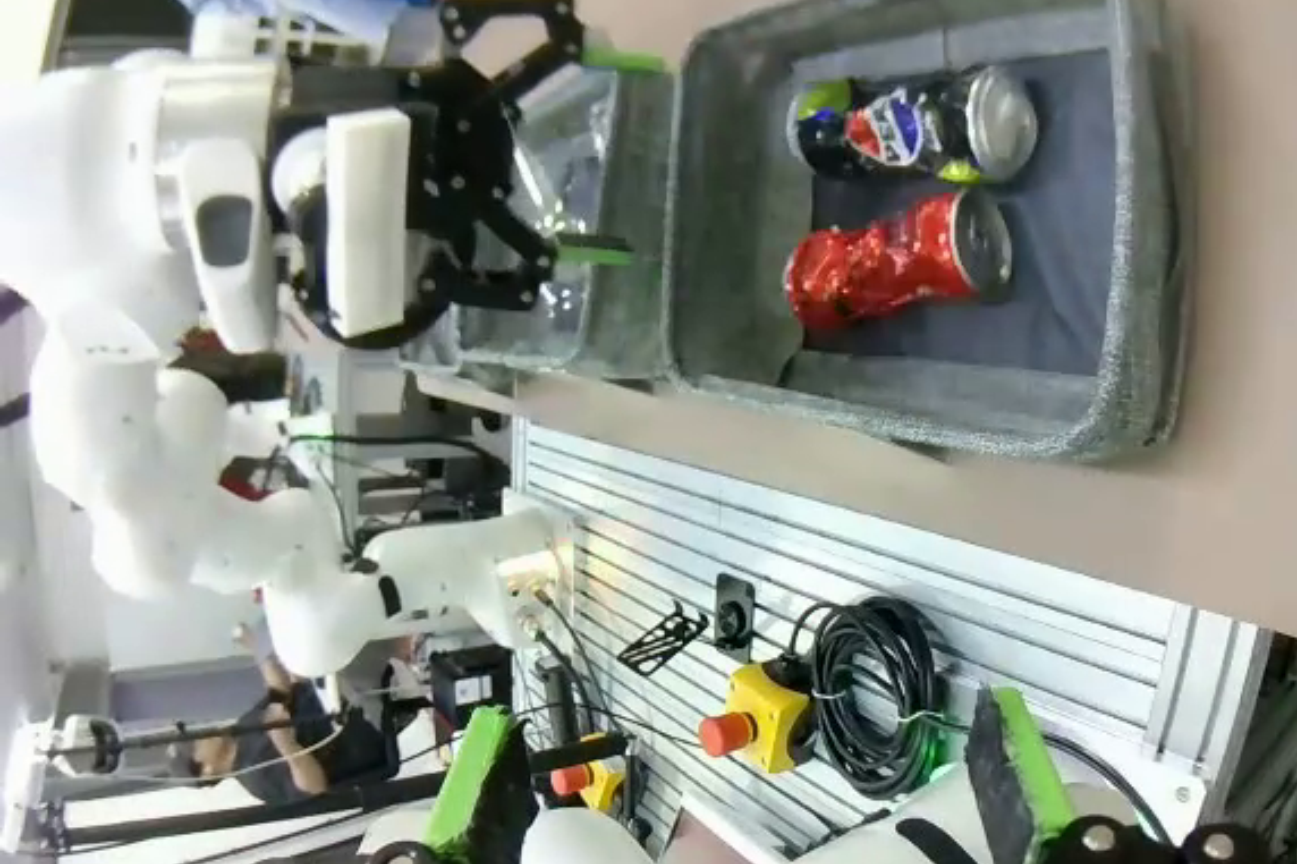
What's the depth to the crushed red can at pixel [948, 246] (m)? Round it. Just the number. 0.37
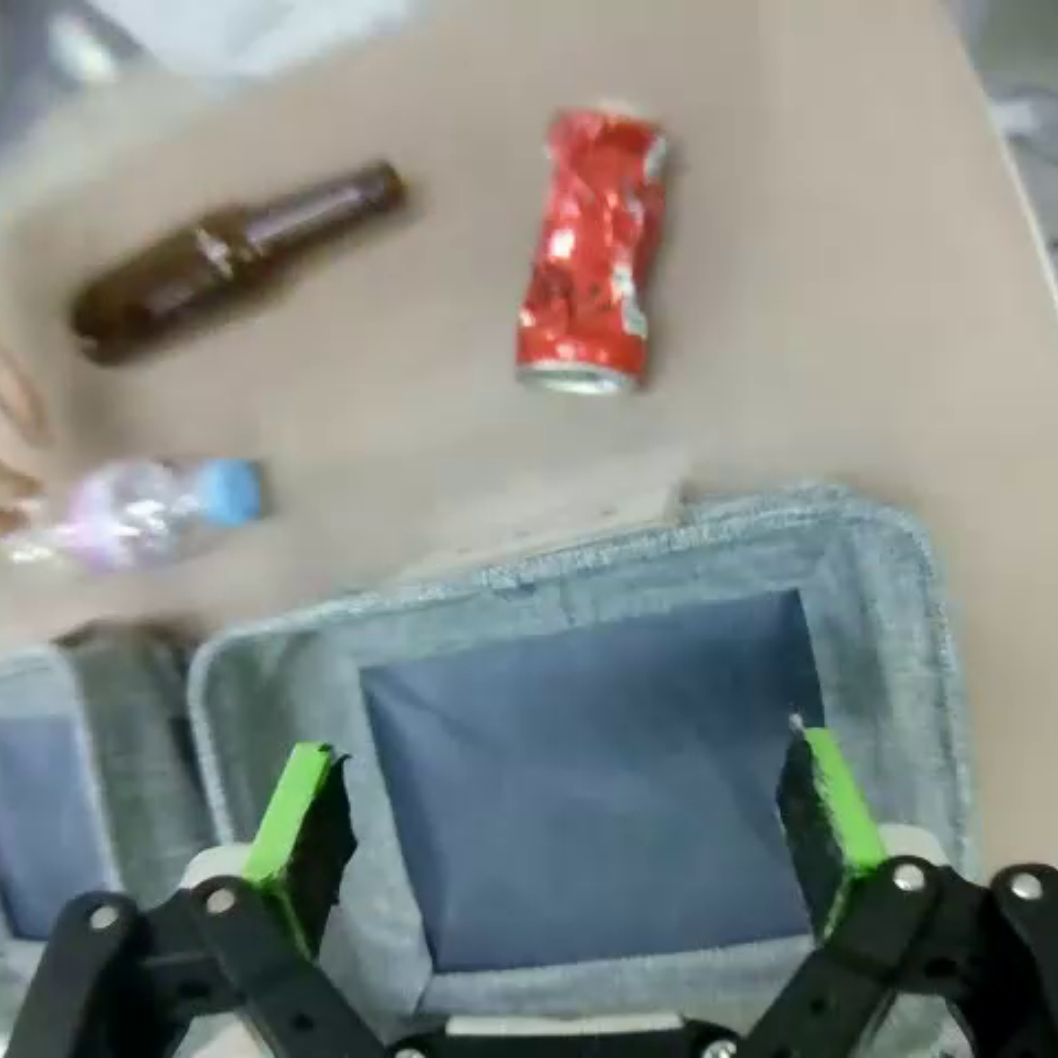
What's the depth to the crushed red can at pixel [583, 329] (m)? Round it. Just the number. 0.31
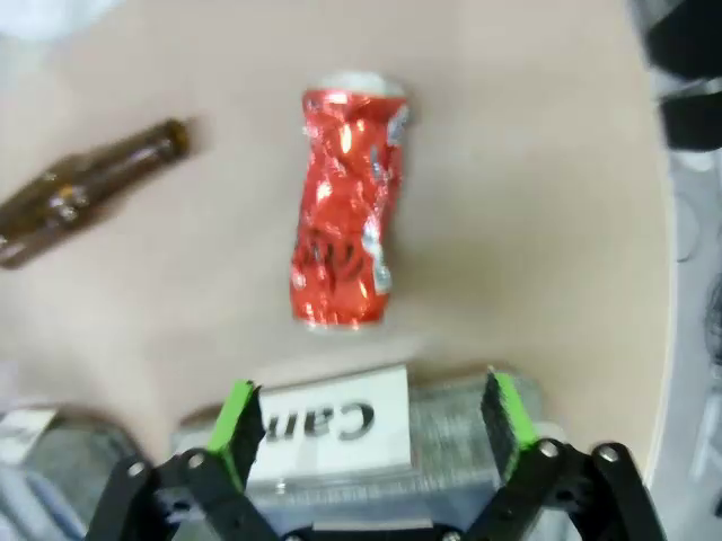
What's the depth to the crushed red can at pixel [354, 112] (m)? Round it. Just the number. 0.18
